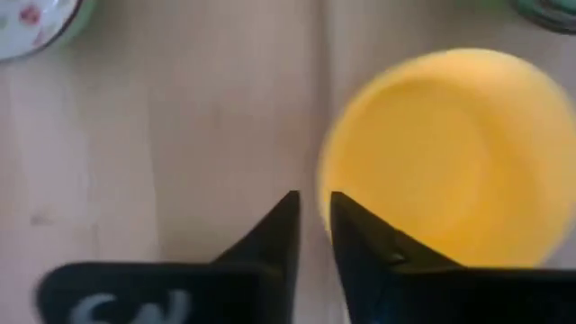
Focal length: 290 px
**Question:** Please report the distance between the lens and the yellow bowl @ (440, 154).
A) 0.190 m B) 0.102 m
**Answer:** A) 0.190 m

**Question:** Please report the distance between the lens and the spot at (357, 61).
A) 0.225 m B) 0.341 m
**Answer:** A) 0.225 m

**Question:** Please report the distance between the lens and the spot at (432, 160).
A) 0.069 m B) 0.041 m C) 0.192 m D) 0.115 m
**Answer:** C) 0.192 m

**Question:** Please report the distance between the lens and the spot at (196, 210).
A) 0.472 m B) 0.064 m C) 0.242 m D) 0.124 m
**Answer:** C) 0.242 m

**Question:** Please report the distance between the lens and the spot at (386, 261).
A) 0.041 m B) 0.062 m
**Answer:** B) 0.062 m

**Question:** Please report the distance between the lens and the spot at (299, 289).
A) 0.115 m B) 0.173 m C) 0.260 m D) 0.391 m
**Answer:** C) 0.260 m

